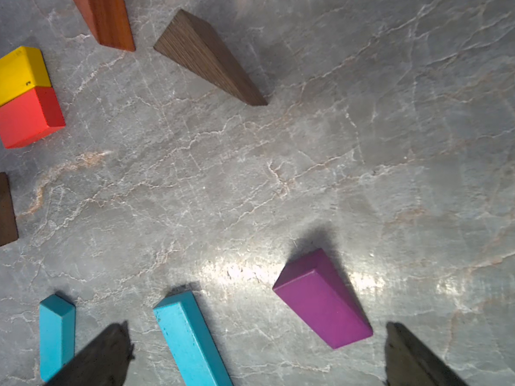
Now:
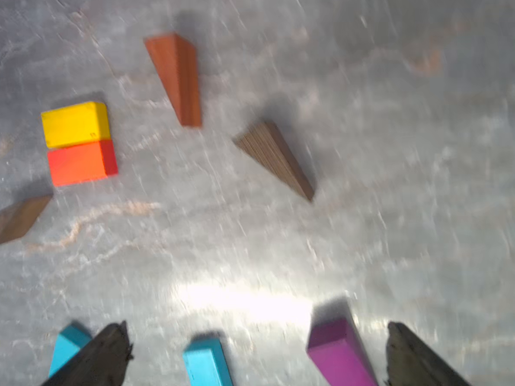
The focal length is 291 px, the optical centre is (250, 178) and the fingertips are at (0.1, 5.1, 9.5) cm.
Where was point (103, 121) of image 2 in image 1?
[38, 67]
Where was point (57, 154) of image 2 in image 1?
[0, 113]
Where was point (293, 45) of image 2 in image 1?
out of view
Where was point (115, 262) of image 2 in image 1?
[80, 222]
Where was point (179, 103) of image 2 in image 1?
[91, 16]
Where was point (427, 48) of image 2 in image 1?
out of view
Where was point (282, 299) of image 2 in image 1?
[249, 238]
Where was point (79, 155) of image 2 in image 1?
[20, 110]
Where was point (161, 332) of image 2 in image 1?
[135, 291]
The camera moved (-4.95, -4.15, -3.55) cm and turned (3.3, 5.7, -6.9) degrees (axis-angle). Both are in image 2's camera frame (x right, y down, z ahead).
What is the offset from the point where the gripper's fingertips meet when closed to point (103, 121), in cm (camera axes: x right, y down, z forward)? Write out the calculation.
Same point in image 1: (38, 67)
Lens distortion: small
Corrected for the turn = (38, 67) rotated by (-3.3, -5.7, 6.9) degrees = (11, 50)
Disparity in x = 11 - 103 = -92 px
Pixels from centre = 11 - 250 = -239 px
Depth = (focal length · move right - pixels from centre · move ahead) / disparity = (291 · (-4.95) - (-239) · (-3.55)) / (-92) = (-1440.45 - 848.45) / (-92) = -2288.9 / (-92) = 24.9 cm
Right of the camera ≈ -12.6 cm
Down from the camera ≈ -4.6 cm
Offset = (right, down, depth) - fingertips = (-12.6, -4.6, 24.9) - (0.1, 5.1, 9.5) = (-12.7, -9.7, 15.4) cm
Is that point where the fingertips would close? no
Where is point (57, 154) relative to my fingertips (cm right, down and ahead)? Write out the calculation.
Same point in image 1: (0, 113)
Lens distortion: small
Corrected for the turn = (0, 113) rotated by (-3.3, -5.7, 6.9) degrees = (-41, 91)
Disparity in x = -41 - 57 = -98 px
Pixels from centre = -41 - 250 = -291 px
Depth = (focal length · move right - pixels from centre · move ahead) / disparity = (291 · (-4.95) - (-291) · (-3.55)) / (-98) = (-1440.45 - 1033.05) / (-98) = -2473.5 / (-98) = 25.2 cm
Right of the camera = (x - centre x) · depth / focal length = (57 - 250) · 25.2 / 291 = -16.7 cm
Down from the camera = (y - centre y) · depth / focal length = (154 - 178) · 25.2 / 291 = -2.1 cm
Offset = (right, down, depth) - fingertips = (-16.7, -2.1, 25.2) - (0.1, 5.1, 9.5) = (-16.8, -7.2, 15.7) cm
Is that point where the fingertips would close? no
